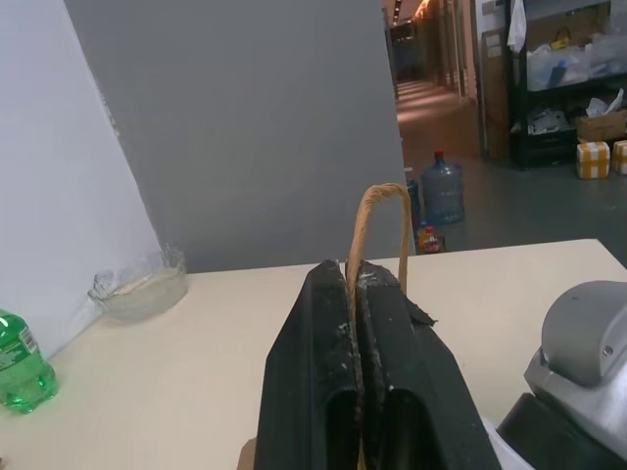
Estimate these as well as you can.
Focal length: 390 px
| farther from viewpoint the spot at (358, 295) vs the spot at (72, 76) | spot at (72, 76) |
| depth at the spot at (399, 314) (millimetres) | 71 |
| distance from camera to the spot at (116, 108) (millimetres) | 728 |
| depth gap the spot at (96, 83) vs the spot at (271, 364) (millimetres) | 644 |
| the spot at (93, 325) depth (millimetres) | 653 |
